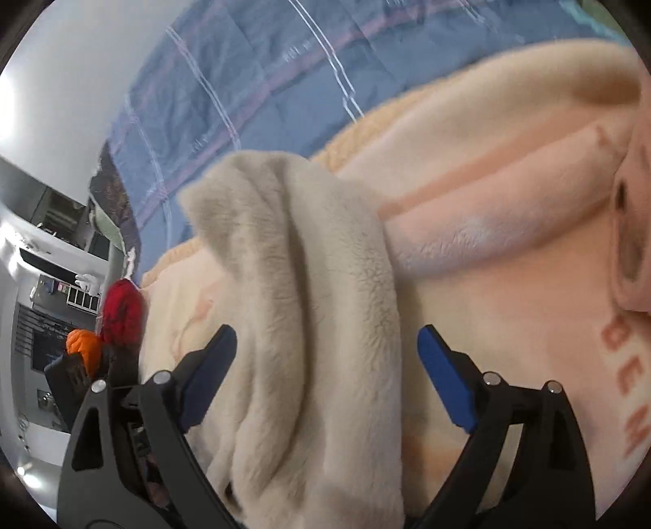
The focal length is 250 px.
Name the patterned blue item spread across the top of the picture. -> A blue cloth with checked lines
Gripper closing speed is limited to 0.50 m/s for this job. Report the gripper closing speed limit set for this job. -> 0.50 m/s
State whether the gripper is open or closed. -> The gripper is open.
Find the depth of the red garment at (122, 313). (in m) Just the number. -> 0.473
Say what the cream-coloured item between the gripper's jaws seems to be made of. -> Soft, fleecy fabric
